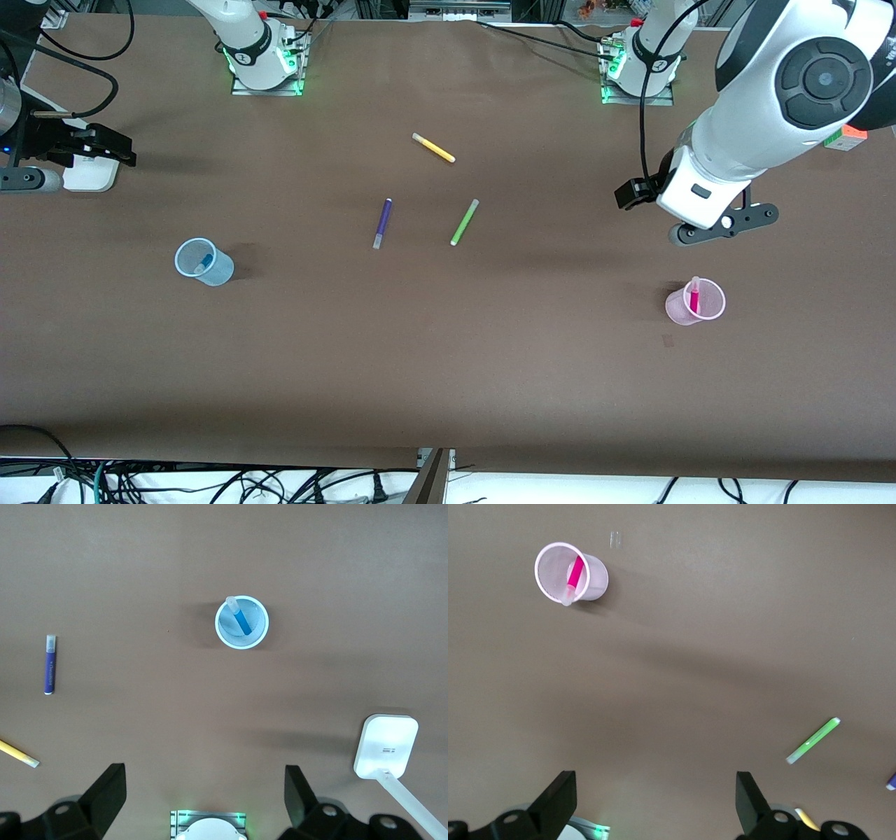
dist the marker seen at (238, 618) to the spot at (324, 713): 0.31 m
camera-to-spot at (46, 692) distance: 0.58 m
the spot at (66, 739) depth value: 0.63 m
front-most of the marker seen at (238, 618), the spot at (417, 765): The marker seen at (238, 618)
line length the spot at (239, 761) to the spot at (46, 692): 0.46 m
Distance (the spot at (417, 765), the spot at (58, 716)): 0.86 m
